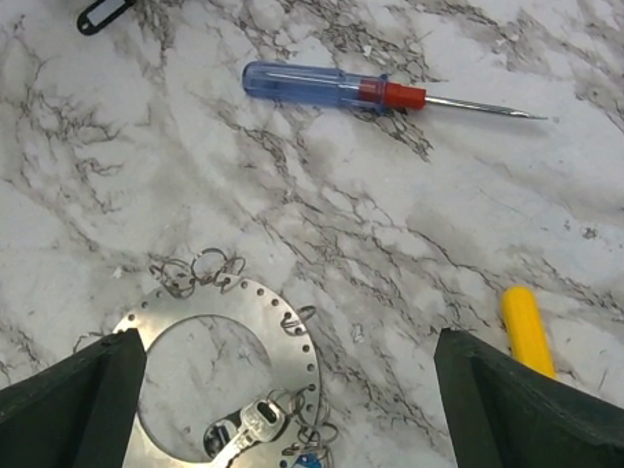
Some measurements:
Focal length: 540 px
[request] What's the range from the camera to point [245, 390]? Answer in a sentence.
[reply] Its depth is about 31.1 cm.
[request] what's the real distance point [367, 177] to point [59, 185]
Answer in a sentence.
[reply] My estimate is 21.5 cm.
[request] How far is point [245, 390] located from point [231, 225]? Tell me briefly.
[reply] Just about 10.4 cm.
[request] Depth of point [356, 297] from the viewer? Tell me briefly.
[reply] Roughly 31.9 cm.
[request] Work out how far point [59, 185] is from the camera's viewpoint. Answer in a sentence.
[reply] It's 37.8 cm away.
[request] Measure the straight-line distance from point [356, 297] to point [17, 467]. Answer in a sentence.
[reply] The distance is about 24.7 cm.
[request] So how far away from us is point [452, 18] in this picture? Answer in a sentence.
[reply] It's 37.1 cm away.
